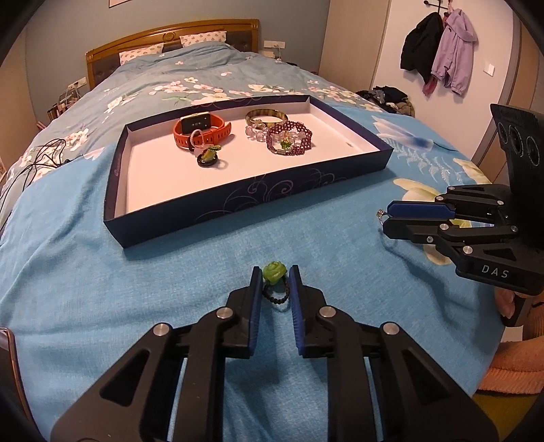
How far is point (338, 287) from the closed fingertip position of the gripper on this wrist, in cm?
4.6

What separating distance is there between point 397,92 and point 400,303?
5.998 ft

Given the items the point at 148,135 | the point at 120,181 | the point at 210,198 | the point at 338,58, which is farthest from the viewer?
the point at 338,58

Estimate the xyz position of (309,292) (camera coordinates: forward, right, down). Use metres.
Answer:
(0.096, 0.017, 0.035)

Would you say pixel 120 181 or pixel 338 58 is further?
pixel 338 58

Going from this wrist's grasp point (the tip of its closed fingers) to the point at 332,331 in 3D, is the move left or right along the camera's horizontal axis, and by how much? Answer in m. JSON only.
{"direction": "right", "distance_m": 0.022}

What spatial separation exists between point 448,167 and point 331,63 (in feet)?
7.88

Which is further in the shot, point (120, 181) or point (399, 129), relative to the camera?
point (399, 129)

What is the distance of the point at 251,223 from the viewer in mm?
161

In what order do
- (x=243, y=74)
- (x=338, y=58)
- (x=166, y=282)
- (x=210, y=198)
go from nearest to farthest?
1. (x=166, y=282)
2. (x=210, y=198)
3. (x=243, y=74)
4. (x=338, y=58)

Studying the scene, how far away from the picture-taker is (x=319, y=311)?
0.258 ft

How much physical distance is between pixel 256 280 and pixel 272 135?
7.55 inches

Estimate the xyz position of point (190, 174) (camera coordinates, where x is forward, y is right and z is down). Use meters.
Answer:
(0.192, -0.083, -0.043)

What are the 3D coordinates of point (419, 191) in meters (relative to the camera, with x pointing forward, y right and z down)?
(0.216, 0.181, -0.035)

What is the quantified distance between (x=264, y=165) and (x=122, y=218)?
14.5cm

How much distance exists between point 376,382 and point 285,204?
5.79 inches

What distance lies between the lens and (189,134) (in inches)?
9.59

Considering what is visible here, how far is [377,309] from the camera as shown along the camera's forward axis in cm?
12.3

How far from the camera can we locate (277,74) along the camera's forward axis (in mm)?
940

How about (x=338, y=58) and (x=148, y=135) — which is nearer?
(x=148, y=135)

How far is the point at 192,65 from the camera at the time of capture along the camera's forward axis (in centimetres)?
108.7

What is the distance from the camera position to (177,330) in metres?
0.07

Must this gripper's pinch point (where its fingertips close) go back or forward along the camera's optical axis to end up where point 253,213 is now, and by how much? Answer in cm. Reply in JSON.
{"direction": "forward", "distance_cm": 3.8}

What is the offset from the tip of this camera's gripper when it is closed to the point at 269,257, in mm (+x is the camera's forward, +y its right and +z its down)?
(13, -4, -8)

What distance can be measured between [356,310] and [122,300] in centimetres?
15.8

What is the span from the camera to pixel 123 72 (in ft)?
3.30

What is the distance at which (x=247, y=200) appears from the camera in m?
0.16
